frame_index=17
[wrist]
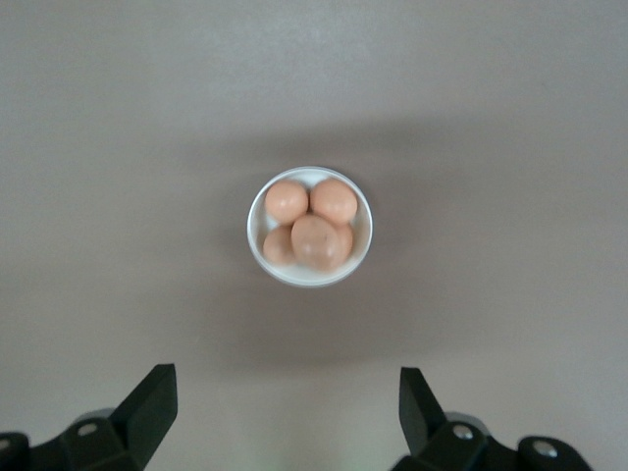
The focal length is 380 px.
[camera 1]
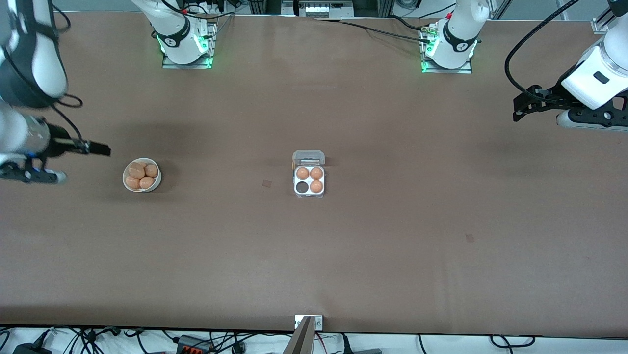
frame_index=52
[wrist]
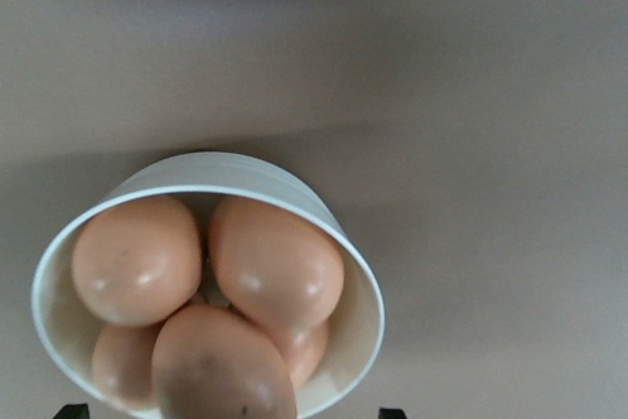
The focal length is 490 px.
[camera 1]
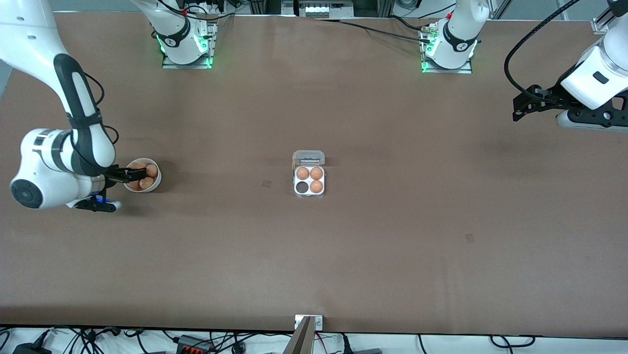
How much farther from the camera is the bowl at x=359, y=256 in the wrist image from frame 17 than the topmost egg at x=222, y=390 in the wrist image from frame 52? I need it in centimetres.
23.3 cm
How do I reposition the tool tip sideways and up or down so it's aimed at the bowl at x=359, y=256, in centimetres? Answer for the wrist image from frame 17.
5.5 cm to the right, 1.6 cm up
